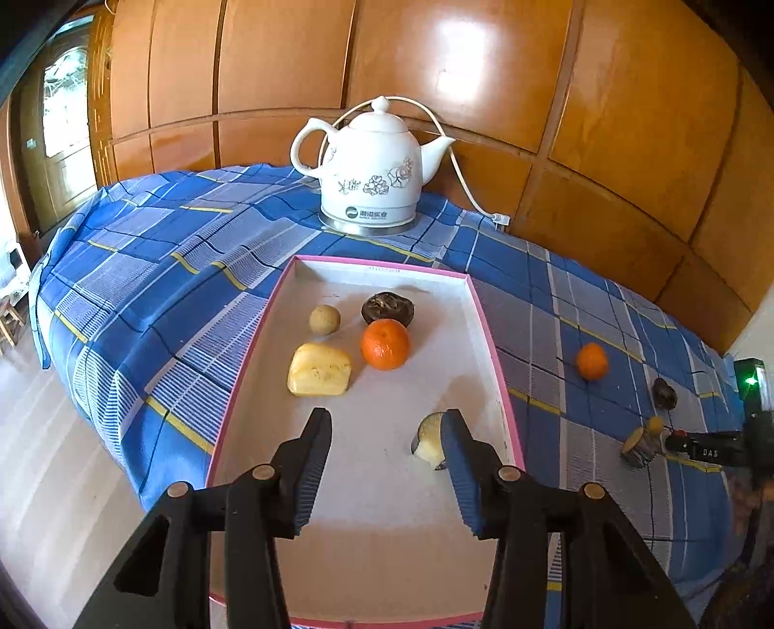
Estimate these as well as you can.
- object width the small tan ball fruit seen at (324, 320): 2.7cm
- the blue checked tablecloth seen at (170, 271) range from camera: 28.0cm
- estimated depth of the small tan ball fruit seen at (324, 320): 24.2cm
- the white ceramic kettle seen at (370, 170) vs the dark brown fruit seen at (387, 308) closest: the dark brown fruit
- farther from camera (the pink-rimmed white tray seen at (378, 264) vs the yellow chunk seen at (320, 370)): the pink-rimmed white tray
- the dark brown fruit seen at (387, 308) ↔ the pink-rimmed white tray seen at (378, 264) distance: 6.7cm
